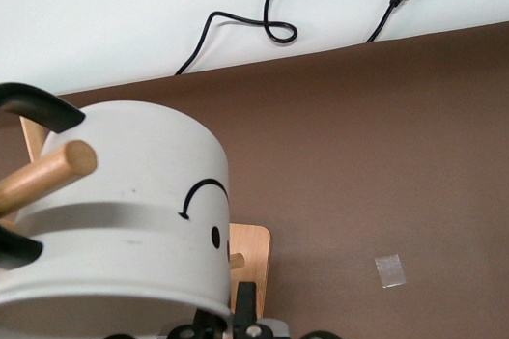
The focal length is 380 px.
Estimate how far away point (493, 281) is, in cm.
36.0
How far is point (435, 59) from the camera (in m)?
0.461
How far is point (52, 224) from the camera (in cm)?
10.9
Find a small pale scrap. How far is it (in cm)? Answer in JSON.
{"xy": [389, 265], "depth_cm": 38.2}
